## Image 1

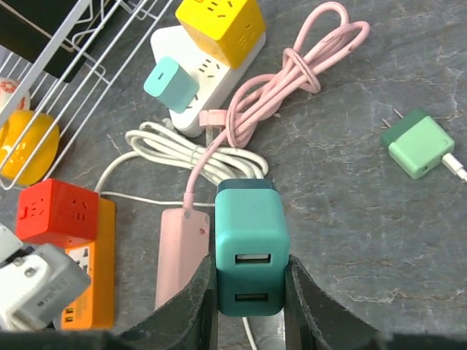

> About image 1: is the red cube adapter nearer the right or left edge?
Left
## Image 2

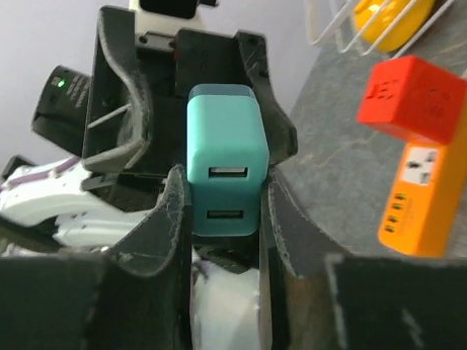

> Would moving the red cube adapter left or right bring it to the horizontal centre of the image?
Left
